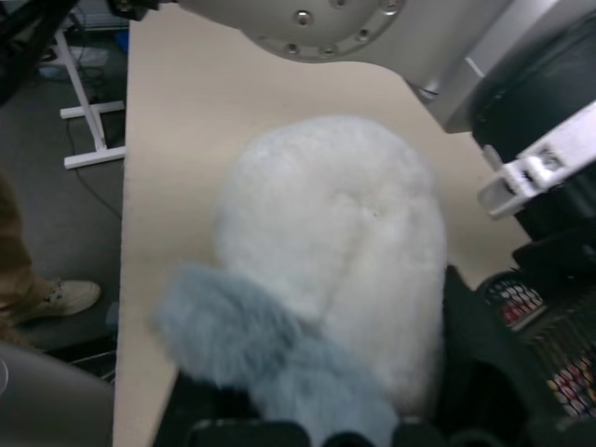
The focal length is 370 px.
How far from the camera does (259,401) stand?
0.059 m

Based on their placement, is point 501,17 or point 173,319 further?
point 501,17

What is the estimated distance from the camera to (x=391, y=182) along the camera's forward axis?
0.071m

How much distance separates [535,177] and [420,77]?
51mm

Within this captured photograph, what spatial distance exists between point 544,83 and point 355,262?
80 millimetres

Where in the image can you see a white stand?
[85,111]

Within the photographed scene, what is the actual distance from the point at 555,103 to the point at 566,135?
0.046 feet

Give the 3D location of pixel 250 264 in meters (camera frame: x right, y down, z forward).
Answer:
(-0.008, 0.007, 0.066)

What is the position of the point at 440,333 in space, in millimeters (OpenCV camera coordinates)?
(27, 20, 67)

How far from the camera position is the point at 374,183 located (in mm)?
70

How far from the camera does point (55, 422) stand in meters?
0.282

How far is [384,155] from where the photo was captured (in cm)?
7.1

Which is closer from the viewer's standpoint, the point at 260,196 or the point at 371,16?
the point at 260,196

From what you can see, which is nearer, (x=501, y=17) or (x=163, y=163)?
(x=501, y=17)

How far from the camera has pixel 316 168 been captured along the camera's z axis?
6.9cm

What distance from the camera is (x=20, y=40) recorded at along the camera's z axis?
0.148 meters

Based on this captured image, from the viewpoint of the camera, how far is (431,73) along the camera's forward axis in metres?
0.120
